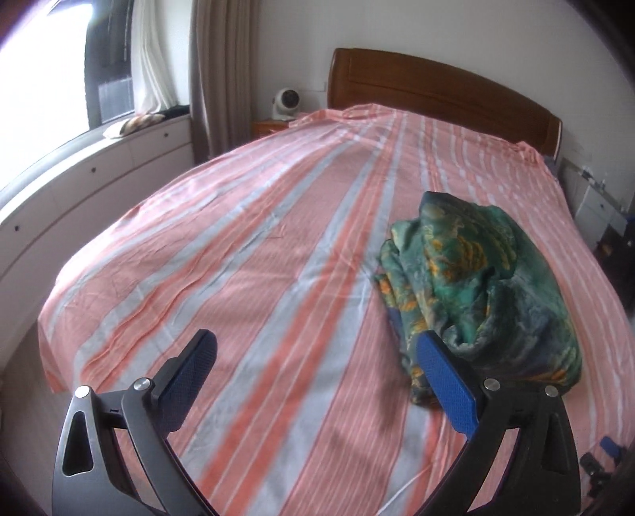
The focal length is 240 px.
Q: What distance separates the small white fan at column 285, row 102 from the camera? (in feet) No need to be exact. Digits only.
A: 6
Q: Need depth of pixel column 201, row 106 from the camera. (in feet) No need to be exact. Digits only.
A: 5
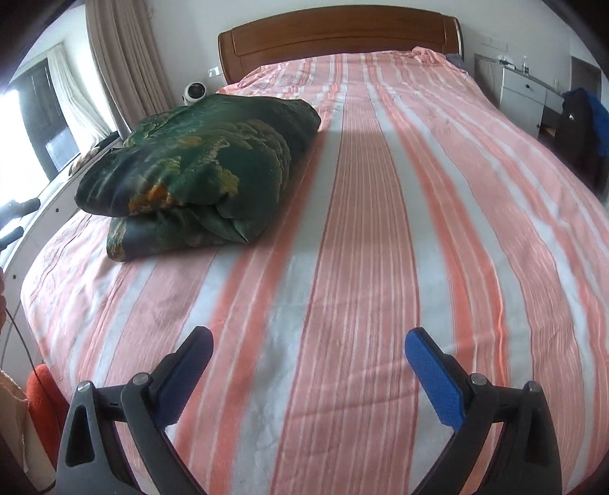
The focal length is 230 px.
Q: What distance separates pixel column 458, row 98 from the camera? (in feet) No need to be exact. Digits only.
A: 2
Q: Need depth of pixel column 387, row 185 from the camera. (in feet) No need to be exact. Digits only.
A: 1
